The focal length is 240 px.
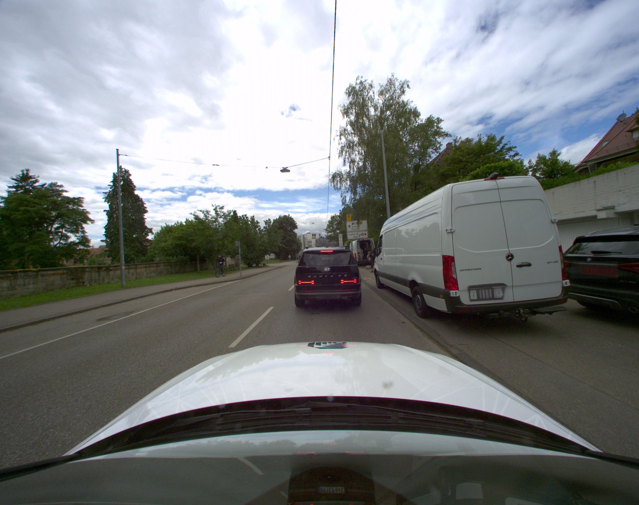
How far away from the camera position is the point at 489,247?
3.91 meters

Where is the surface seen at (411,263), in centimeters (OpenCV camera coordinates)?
(201, 27, 551)

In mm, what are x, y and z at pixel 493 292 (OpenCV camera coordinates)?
(2752, 663, 3885)

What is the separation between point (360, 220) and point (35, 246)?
1753 inches

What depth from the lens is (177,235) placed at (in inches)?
932

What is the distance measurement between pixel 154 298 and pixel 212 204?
1305cm

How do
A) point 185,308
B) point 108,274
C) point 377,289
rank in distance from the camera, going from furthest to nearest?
point 108,274 → point 377,289 → point 185,308

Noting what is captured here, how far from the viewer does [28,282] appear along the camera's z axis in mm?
12207

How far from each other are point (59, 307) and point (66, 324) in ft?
12.0

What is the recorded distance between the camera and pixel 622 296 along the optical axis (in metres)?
3.80

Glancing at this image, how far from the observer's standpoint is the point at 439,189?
4362 mm

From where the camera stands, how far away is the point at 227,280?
17.1m

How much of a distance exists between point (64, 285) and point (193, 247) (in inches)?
452

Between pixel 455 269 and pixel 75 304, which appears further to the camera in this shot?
pixel 75 304

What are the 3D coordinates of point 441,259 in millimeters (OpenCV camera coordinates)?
(2020, 137, 4118)

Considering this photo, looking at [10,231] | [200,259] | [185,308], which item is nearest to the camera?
[185,308]

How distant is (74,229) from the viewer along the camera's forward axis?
4222 centimetres

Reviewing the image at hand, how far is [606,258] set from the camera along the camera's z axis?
155 inches

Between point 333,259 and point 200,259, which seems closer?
point 333,259

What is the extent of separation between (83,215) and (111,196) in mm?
6389

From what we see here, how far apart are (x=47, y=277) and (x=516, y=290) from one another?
807 inches

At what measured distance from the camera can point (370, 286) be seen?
1021 cm
